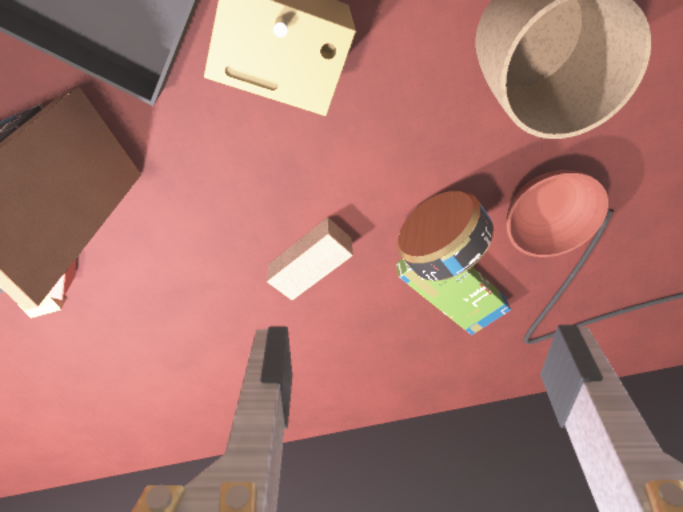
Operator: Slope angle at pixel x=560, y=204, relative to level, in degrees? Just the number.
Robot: 1
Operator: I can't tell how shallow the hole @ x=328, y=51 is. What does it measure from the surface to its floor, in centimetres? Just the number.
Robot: 1.5
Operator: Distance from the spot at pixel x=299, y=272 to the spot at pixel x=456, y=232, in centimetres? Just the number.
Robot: 16.1
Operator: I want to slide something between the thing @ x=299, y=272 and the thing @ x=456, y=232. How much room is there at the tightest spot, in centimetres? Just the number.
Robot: 4.4
